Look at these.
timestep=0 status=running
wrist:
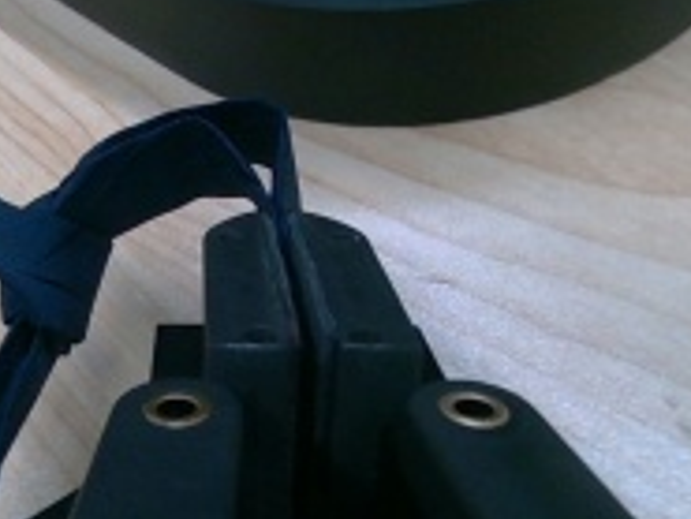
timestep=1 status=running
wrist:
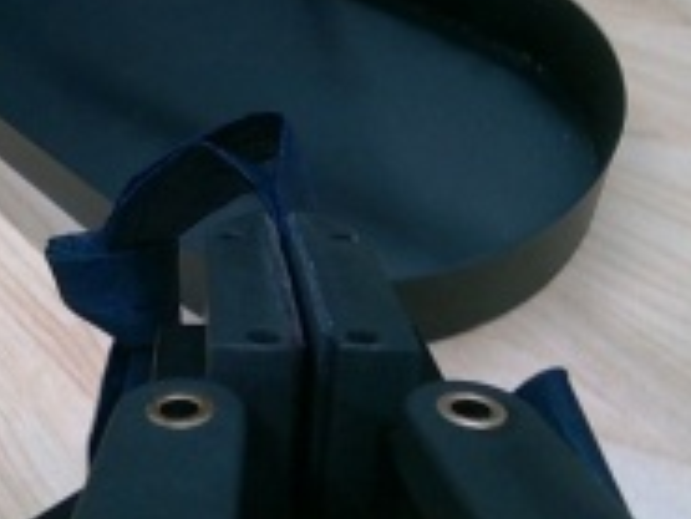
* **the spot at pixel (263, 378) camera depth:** 0.08 m
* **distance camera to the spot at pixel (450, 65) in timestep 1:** 0.29 m
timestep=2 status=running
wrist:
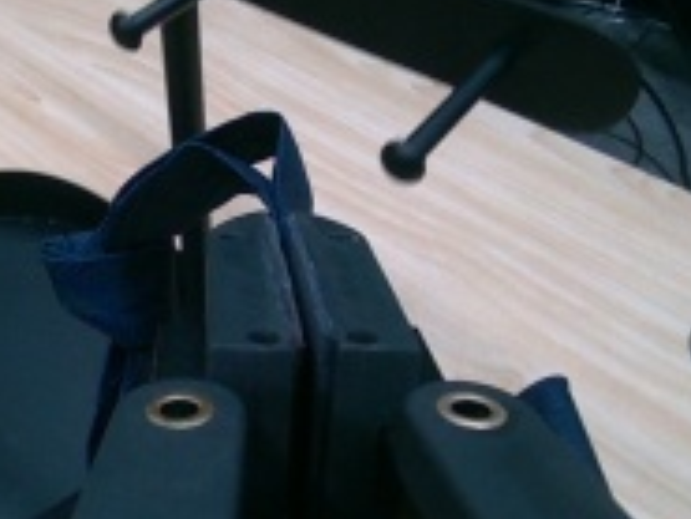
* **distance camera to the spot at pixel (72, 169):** 0.42 m
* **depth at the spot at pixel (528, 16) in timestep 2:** 0.16 m
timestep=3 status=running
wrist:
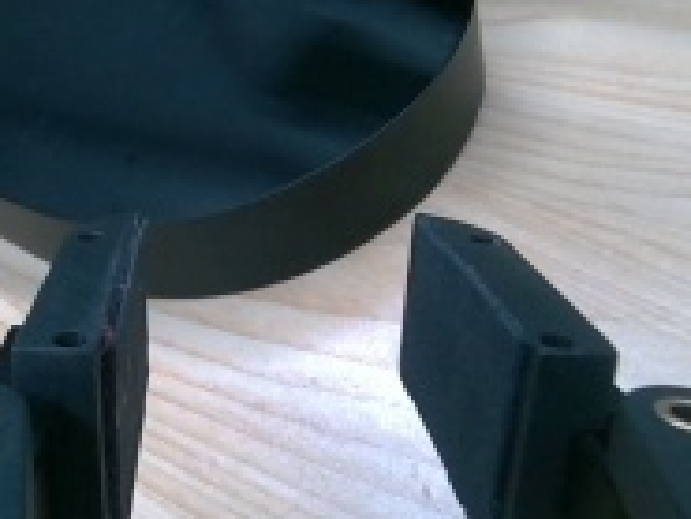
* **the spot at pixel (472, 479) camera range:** 0.09 m
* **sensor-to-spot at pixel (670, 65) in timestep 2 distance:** 1.76 m
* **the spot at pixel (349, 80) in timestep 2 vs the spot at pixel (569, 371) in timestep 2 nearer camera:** The spot at pixel (569, 371) in timestep 2
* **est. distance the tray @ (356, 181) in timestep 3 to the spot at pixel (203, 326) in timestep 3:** 0.05 m
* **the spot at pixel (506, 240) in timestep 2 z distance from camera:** 0.40 m
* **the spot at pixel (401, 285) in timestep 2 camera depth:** 0.37 m
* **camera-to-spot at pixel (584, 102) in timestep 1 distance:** 0.26 m
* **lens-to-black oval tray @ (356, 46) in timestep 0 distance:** 0.14 m
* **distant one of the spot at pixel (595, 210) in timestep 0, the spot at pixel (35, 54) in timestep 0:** The spot at pixel (35, 54) in timestep 0
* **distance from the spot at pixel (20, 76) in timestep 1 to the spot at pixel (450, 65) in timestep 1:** 0.16 m
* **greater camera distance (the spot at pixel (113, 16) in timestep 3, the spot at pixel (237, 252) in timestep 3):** The spot at pixel (113, 16) in timestep 3
